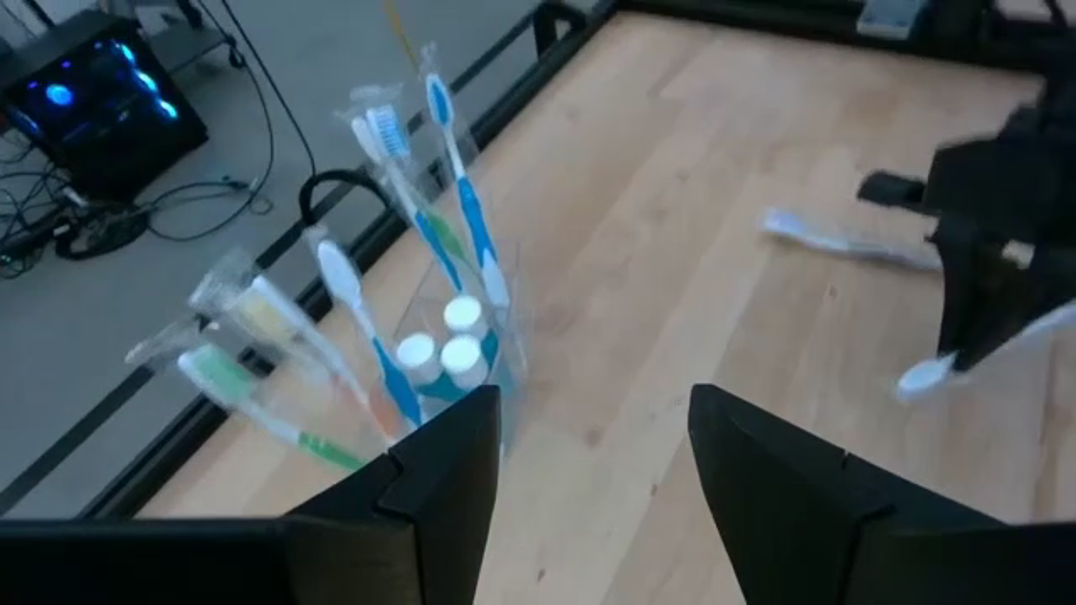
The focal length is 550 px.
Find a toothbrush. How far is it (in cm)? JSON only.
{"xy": [338, 269], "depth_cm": 26.9}
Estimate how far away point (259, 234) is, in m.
1.828
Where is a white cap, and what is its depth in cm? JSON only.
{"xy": [416, 350], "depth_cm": 30.1}
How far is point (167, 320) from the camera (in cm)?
166.0
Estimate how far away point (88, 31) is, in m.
1.852
